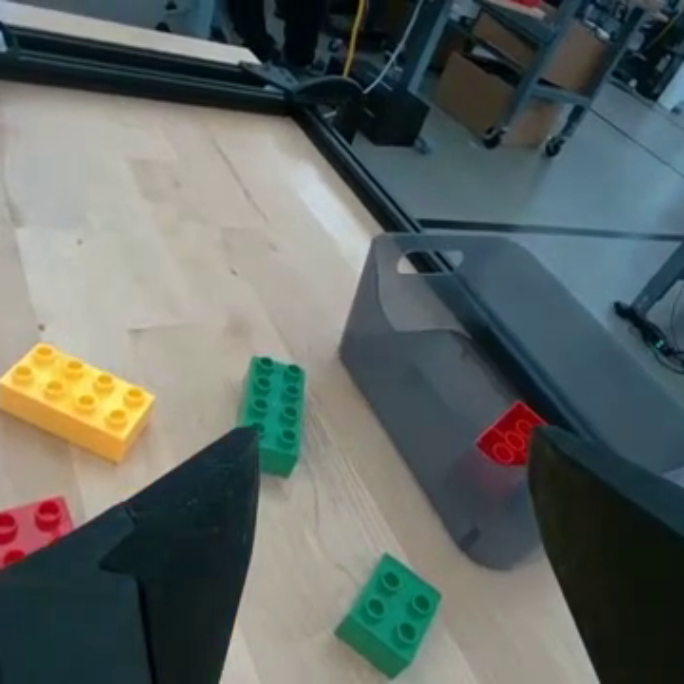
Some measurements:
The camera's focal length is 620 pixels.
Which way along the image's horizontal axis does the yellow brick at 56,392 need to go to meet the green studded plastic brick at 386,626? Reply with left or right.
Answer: Right.
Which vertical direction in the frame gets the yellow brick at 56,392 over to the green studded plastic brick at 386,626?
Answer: Down.
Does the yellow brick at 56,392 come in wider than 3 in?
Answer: No.
